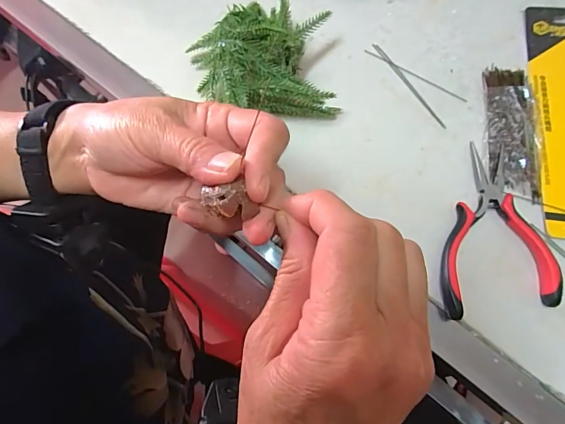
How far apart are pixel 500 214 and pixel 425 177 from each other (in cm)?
6.2

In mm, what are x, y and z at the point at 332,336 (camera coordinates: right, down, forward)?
(16, 39, 119)

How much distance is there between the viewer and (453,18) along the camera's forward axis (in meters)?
0.357

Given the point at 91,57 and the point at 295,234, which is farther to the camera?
the point at 91,57

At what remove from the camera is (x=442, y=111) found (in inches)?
12.98

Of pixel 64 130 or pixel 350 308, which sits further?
pixel 64 130

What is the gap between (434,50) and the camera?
34.6cm

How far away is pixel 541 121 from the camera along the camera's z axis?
32.0 cm

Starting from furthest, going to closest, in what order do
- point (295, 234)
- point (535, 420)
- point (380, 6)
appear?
1. point (380, 6)
2. point (535, 420)
3. point (295, 234)

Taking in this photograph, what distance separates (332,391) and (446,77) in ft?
1.027

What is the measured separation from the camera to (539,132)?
316mm

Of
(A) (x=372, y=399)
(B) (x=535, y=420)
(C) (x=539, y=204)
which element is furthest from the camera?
(C) (x=539, y=204)

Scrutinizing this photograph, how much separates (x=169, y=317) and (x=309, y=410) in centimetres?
26.5

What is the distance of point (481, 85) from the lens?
334mm

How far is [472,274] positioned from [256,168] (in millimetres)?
203

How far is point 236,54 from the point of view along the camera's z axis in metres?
0.284

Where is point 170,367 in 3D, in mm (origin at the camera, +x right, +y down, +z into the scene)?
(-99, 139, 339)

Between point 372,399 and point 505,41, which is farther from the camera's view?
point 505,41

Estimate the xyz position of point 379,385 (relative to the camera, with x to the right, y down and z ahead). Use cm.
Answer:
(3.0, 5.4, 12.0)

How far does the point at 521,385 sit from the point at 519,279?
0.074 m

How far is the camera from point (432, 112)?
0.329 m

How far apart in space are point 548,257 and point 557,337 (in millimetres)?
58

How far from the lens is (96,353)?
26.2 centimetres
